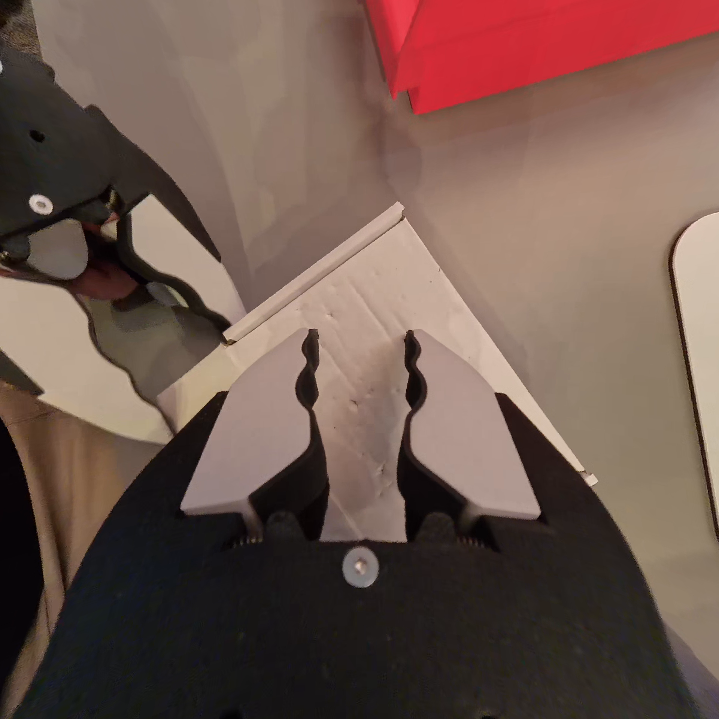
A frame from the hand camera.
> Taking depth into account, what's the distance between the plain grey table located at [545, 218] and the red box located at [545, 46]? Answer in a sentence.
That's roughly 0.084 meters.
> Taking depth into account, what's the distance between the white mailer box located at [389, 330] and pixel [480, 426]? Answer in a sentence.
That's roughly 0.074 meters.
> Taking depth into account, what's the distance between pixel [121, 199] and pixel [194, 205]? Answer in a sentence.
That's roughly 0.072 meters.
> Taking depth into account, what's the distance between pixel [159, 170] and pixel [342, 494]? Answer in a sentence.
That's roughly 0.175 meters.
